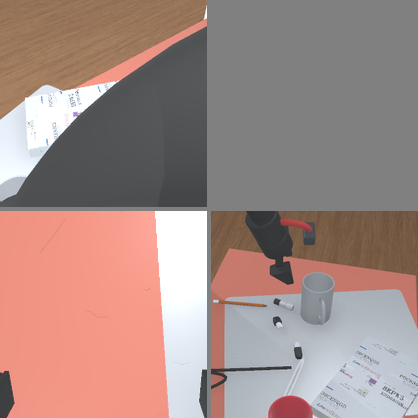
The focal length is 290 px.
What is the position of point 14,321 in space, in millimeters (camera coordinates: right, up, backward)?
(-62, -5, -213)

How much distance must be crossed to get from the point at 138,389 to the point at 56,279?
0.299ft

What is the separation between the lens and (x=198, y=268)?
17.1 cm

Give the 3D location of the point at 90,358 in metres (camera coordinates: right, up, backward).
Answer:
(-0.008, -0.029, -0.197)

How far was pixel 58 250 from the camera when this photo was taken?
20.0cm

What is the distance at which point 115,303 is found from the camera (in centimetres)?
18.9

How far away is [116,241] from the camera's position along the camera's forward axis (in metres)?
0.19

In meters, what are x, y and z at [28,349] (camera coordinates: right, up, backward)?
(-0.052, -0.024, -0.211)

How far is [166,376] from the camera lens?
18.1cm

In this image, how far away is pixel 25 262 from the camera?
0.683 ft

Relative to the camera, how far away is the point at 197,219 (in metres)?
0.17

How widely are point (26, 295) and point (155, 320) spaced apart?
0.09 metres

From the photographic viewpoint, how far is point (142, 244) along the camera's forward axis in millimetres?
181

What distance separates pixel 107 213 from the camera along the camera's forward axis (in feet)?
0.62
